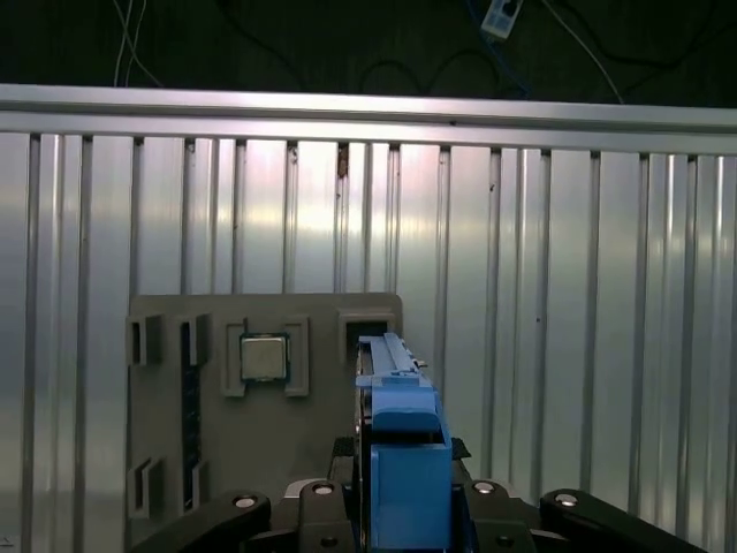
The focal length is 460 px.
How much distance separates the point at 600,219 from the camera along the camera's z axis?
362 millimetres

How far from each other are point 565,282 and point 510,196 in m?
0.081

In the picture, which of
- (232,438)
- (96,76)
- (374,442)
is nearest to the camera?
(374,442)

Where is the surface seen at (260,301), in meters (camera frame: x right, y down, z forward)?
(-0.080, 0.015, 0.348)

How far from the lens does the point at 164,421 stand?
34.8cm

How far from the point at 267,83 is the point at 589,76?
84.7cm

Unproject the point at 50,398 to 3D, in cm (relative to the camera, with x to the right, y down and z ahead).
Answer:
(-24.8, 9.1, 35.4)

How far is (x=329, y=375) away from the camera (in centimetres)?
34.8

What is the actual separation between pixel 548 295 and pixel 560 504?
0.905ft

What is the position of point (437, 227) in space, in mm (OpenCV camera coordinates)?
(56, -43, 360)

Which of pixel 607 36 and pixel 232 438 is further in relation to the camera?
pixel 607 36

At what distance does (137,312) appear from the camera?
345mm

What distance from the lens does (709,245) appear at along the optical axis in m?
0.364

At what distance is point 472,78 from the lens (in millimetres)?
1190

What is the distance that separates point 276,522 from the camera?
0.342ft

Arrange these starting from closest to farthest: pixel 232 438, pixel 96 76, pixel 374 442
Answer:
pixel 374 442, pixel 232 438, pixel 96 76

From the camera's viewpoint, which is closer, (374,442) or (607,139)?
(374,442)

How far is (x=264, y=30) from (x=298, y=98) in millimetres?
989

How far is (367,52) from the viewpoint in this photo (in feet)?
3.877

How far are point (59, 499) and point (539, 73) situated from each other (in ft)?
4.294

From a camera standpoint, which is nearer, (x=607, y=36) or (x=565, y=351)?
(x=565, y=351)

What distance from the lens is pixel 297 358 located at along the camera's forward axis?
341 mm

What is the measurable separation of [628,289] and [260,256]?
29.3 cm
